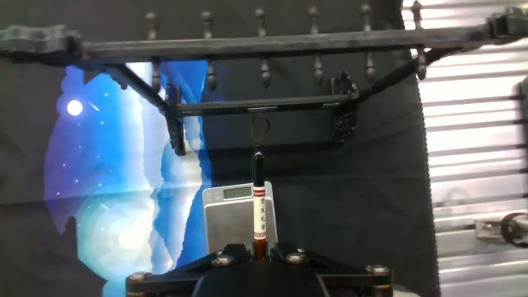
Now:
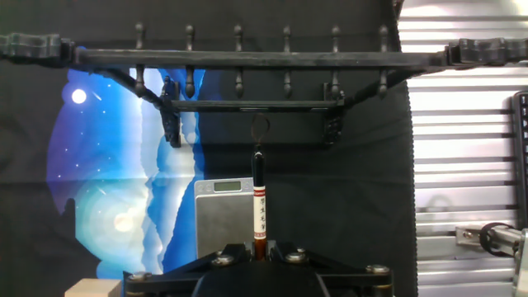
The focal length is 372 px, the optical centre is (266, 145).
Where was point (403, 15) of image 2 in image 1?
[405, 6]
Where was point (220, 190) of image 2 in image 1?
[230, 198]
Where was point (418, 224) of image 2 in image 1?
[436, 220]
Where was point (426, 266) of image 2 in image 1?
[447, 262]
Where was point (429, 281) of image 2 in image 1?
[452, 278]
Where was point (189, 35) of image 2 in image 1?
[206, 22]
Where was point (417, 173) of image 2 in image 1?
[431, 167]
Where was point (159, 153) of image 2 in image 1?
[163, 162]
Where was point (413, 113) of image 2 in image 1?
[424, 105]
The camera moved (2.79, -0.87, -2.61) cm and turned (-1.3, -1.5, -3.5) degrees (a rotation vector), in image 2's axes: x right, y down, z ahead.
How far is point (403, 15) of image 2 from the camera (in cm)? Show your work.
In image 1: (405, 6)
Lens distortion: small
Corrected for the turn = (405, 6) rotated by (1.3, 1.5, 3.5) degrees = (426, 4)
Parallax in x = 426 − 403 = 23 px
Pixels from centre = 426 − 266 = 160 px
Depth = (focal length × move right − pixels from centre × move ahead) / parallax = (372 × 2.79 − 160 × (-2.61)) / 23 = (1037.88 − (-417.6)) / 23 = 1455.48 / 23 = 63.3 cm
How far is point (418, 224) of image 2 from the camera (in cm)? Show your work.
In image 1: (436, 220)
Lens distortion: small
Corrected for the turn = (436, 220) rotated by (1.3, 1.5, 3.5) degrees = (442, 223)
Parallax in x = 442 − 418 = 24 px
Pixels from centre = 442 − 266 = 176 px
Depth = (focal length × move right − pixels from centre × move ahead) / parallax = (372 × 2.79 − 176 × (-2.61)) / 24 = (1037.88 − (-459.36)) / 24 = 1497.24 / 24 = 62.4 cm
